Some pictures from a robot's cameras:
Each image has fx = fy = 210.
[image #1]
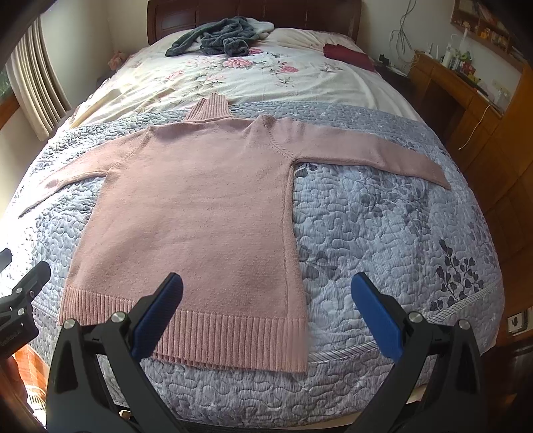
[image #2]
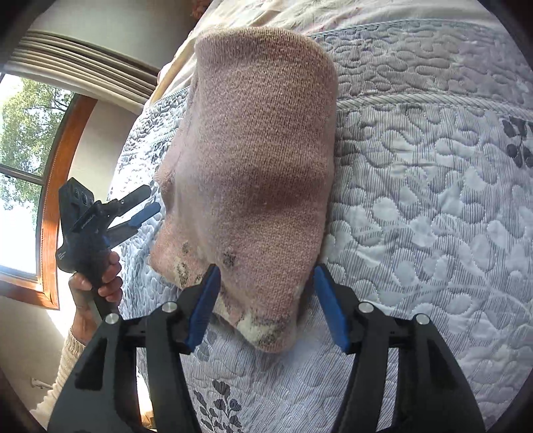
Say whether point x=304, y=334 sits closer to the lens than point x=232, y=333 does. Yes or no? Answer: Yes.
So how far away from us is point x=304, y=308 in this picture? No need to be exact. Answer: 15 cm.
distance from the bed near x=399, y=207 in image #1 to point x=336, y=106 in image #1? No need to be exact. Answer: 40 cm.
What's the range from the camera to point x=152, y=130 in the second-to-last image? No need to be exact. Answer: 49 cm.
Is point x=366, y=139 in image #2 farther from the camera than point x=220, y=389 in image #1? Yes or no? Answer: No.
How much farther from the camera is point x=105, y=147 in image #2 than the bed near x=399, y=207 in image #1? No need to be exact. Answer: 60 cm.
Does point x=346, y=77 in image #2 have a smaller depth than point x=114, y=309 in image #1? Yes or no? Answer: Yes.
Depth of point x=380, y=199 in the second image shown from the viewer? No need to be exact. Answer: 14 cm.
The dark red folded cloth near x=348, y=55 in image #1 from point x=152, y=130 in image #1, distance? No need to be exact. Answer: 119 cm.
